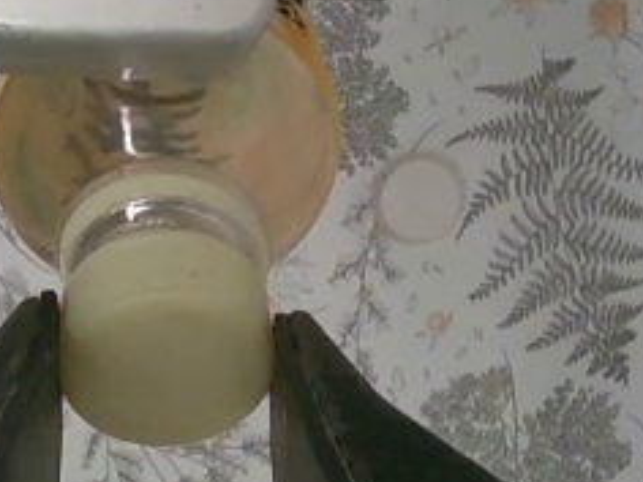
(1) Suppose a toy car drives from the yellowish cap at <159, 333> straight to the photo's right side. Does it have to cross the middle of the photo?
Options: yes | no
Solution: yes
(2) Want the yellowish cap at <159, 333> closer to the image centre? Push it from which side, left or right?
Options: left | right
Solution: left
